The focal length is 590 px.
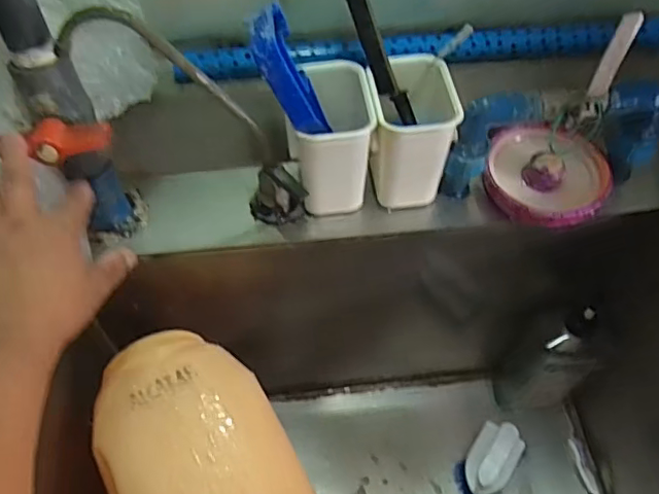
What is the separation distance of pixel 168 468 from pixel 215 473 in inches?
1.57

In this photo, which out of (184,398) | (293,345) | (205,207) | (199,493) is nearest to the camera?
(199,493)

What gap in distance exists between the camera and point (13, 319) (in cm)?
36.3

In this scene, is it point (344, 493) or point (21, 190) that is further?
point (344, 493)

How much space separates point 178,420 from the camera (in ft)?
1.692

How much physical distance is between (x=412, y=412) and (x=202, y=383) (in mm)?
396

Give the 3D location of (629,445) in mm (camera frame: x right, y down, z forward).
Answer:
(407, 269, 798)

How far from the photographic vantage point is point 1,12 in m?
0.423

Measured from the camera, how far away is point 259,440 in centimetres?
52.3

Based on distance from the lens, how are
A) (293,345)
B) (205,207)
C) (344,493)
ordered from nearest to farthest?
(205,207) → (344,493) → (293,345)

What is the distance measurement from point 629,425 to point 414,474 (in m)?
0.301

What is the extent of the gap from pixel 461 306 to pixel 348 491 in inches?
12.41

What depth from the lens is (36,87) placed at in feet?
1.483

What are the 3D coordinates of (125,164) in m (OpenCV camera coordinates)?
(-0.209, -0.084, 0.605)

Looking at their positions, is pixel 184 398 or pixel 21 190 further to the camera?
pixel 184 398

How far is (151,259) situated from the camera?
575 millimetres

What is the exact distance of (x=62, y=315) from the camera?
0.388 metres

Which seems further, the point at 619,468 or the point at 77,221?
the point at 619,468

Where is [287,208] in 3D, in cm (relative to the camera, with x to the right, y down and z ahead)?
(-4.0, -3.7, 57.0)

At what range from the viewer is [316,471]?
2.600 feet

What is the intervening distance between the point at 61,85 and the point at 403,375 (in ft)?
1.985

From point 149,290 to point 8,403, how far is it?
0.981 ft

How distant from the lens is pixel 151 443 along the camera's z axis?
0.501 m
